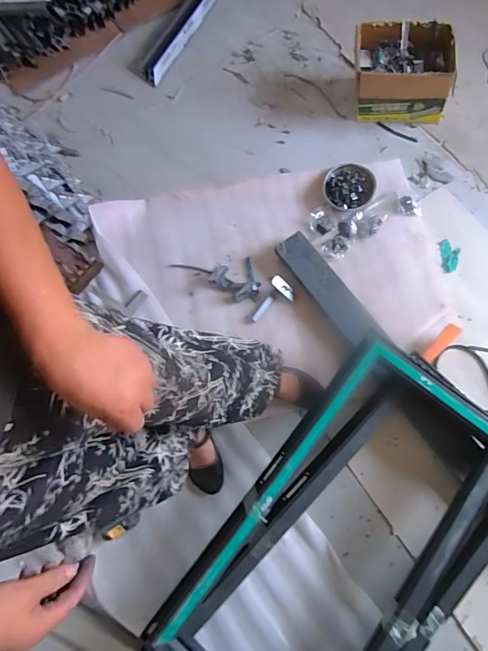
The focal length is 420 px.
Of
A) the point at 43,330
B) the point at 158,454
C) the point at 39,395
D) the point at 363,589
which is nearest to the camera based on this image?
the point at 43,330

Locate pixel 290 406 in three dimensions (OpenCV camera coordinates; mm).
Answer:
(156, 222, 1254)

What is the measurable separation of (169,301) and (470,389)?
983 millimetres

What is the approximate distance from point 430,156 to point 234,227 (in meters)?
0.753

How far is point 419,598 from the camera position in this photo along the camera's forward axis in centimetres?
94.7

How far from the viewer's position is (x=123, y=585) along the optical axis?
1.263m

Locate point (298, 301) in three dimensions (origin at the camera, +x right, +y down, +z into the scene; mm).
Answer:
(198, -90, 1380)

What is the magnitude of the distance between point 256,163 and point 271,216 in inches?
9.01

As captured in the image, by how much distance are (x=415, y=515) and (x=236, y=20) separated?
193.2 cm

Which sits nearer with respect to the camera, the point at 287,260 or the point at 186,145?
the point at 287,260

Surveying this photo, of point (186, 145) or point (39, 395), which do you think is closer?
point (39, 395)

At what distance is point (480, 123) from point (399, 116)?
319mm

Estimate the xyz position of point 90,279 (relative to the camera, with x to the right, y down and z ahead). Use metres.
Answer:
(-0.374, -0.137, 1.219)

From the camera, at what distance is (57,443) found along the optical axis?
55.7 centimetres

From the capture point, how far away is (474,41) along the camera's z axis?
55.90 inches

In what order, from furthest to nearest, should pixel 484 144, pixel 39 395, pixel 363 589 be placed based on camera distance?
pixel 484 144 → pixel 363 589 → pixel 39 395

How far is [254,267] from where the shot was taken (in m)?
1.396

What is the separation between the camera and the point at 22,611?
48.8cm

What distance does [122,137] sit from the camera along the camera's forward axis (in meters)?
1.674

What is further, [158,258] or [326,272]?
[158,258]

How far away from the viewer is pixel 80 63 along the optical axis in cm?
175.7

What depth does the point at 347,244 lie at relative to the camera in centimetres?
133.3

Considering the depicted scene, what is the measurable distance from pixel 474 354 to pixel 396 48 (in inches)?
42.11
